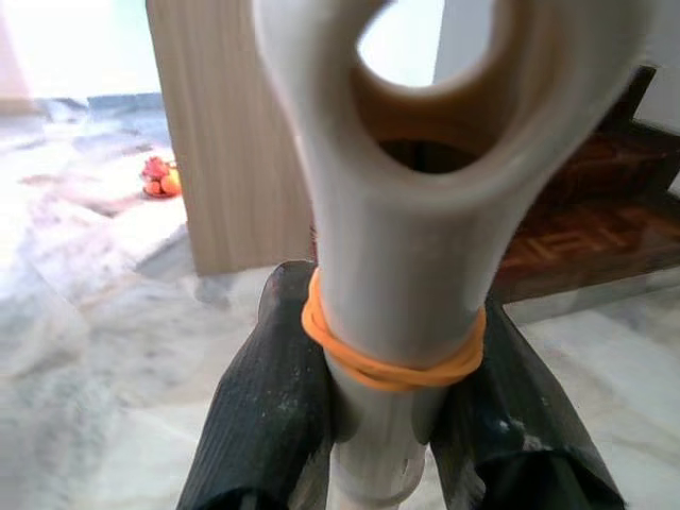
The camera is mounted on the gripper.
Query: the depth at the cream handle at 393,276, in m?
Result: roughly 0.069m
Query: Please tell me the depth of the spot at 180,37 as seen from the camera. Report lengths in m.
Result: roughly 0.935m
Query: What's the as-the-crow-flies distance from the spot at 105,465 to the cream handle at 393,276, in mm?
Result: roughly 994mm
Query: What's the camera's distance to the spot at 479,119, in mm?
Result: roughly 70mm
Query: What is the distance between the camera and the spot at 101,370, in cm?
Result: roughly 100.9cm
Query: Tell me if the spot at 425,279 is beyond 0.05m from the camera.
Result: yes
